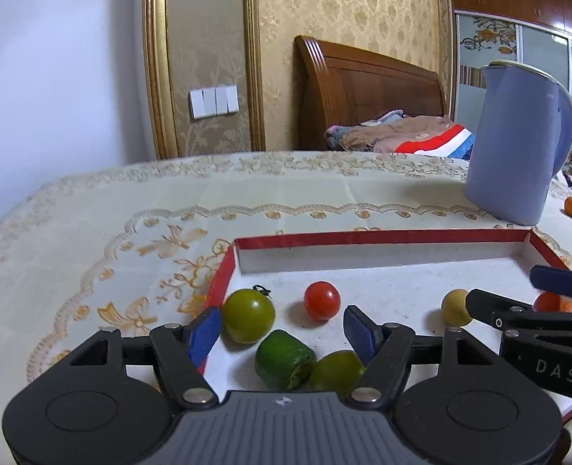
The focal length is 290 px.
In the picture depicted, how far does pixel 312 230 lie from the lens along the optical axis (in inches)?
11.98

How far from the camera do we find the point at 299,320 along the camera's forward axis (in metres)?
0.196

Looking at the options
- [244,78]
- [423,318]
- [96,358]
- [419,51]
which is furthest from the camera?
[419,51]

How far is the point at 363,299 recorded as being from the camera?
0.690ft

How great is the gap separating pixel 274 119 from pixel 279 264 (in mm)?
965

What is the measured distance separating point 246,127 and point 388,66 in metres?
1.065

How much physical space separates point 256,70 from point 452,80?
2.622 m

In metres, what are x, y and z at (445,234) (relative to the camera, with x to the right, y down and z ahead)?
(0.145, 0.000, 0.232)

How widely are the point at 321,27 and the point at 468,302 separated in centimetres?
134.7

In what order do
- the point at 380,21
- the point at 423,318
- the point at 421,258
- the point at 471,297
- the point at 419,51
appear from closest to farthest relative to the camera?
the point at 471,297
the point at 423,318
the point at 421,258
the point at 380,21
the point at 419,51

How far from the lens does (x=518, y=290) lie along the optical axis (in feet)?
0.657

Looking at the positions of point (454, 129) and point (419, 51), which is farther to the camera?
point (419, 51)

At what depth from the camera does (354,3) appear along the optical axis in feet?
3.746

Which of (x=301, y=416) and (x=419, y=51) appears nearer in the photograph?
(x=301, y=416)

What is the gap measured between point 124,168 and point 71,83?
0.387 metres

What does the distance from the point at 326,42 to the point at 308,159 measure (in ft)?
2.943

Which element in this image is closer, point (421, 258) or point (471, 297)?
point (471, 297)

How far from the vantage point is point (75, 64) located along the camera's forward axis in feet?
1.779

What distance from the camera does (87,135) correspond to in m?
0.658

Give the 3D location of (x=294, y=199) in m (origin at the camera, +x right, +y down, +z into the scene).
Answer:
(0.010, -0.043, 0.374)

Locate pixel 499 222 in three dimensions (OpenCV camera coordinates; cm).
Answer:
(29.7, -1.7, 31.8)

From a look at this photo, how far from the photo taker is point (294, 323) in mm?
194

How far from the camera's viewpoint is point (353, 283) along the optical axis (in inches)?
8.92
